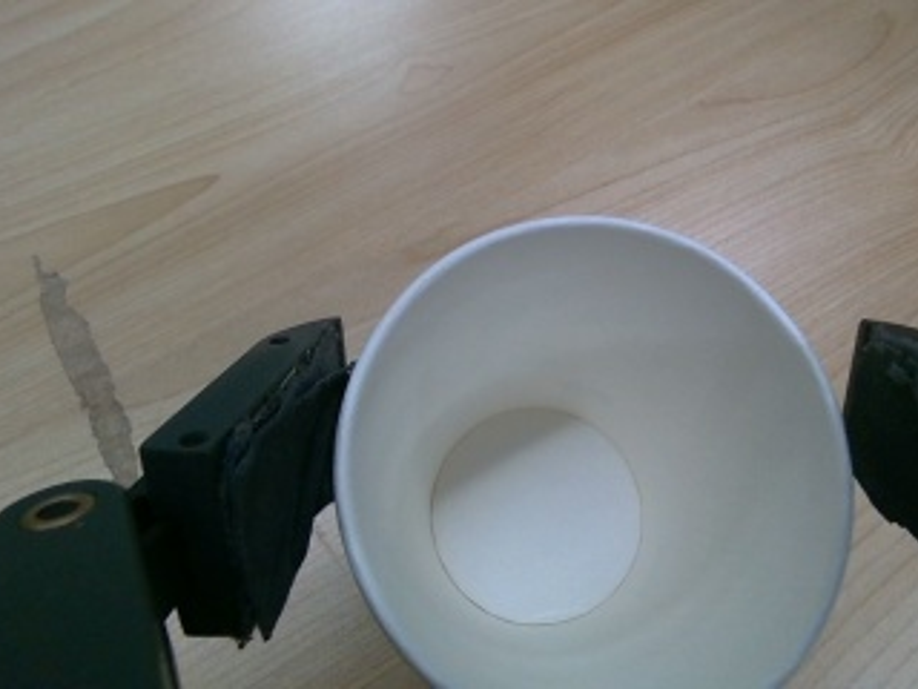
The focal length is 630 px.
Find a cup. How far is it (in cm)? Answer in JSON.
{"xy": [595, 463], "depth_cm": 14.3}
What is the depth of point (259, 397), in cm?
7.2
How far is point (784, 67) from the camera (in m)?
0.226
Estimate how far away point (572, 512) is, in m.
0.139
